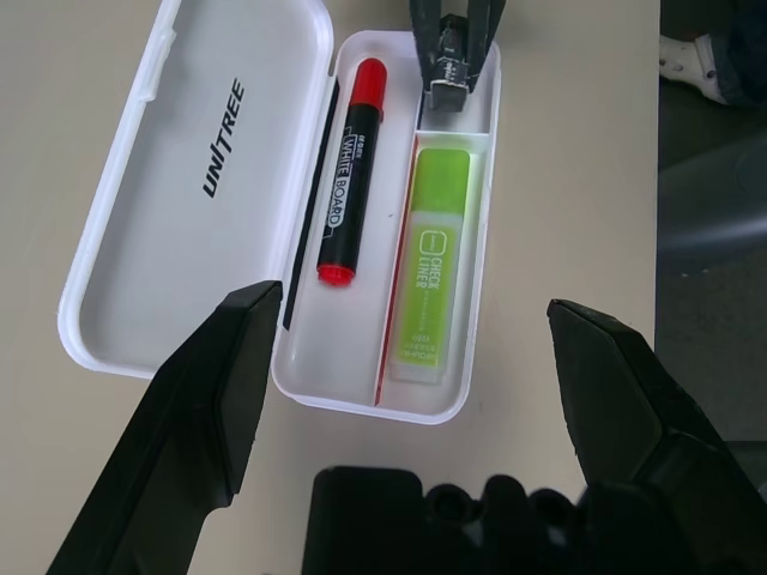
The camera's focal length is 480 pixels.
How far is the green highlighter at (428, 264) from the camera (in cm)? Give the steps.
True size ≈ 11.3 cm
Edge pixels: (415, 381), (442, 149)
Apparent size = √((442 − 415)² + (381 − 149)²) = 234 px
Distance from the camera = focal length × true size ÷ apparent size = 480 × 11.3 ÷ 234 = 23.2 cm
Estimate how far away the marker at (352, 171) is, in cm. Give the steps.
True size ≈ 1.6 cm
Edge pixels: (336, 169), (369, 175)
Apparent size = √((369 − 336)² + (175 − 169)²) = 34 px
Distance from the camera = focal length × true size ÷ apparent size = 480 × 1.6 ÷ 34 = 22.6 cm
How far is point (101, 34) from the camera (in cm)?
30.7
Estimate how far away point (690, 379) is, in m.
0.861
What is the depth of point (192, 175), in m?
0.182
